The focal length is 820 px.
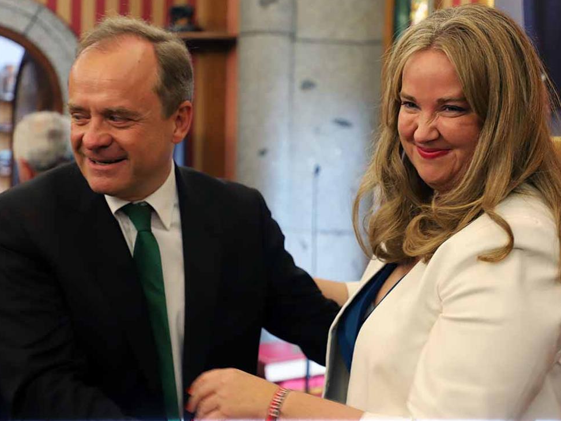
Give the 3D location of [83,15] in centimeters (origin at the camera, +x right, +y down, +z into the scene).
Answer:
(-139, -138, 576)

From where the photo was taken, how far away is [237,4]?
224 inches

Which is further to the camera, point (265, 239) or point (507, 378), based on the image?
point (265, 239)

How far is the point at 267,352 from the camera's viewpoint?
3.81m

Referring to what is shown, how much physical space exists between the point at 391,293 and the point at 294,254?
3729mm

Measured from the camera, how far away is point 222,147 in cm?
592

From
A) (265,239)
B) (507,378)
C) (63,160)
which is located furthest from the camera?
(63,160)

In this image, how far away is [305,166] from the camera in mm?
5191

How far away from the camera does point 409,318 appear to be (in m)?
1.38

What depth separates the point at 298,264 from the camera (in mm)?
5132

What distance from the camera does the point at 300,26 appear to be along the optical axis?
17.0 ft

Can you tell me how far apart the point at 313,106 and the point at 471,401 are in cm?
406

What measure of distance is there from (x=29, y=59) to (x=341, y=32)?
2402mm

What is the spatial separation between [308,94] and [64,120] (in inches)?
89.2

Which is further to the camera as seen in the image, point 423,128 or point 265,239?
point 265,239

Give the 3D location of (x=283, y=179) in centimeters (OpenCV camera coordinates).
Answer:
(2, -19, 514)

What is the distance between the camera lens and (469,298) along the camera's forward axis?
1.25 m

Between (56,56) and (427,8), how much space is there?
2621 mm

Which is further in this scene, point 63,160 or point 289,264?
point 63,160

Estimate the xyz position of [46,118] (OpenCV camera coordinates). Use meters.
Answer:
(-0.90, -0.35, 3.14)

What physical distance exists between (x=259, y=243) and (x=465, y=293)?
0.66 meters

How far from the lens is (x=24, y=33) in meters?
5.62

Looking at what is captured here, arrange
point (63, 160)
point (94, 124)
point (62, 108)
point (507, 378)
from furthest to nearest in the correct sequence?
point (62, 108) > point (63, 160) > point (94, 124) > point (507, 378)
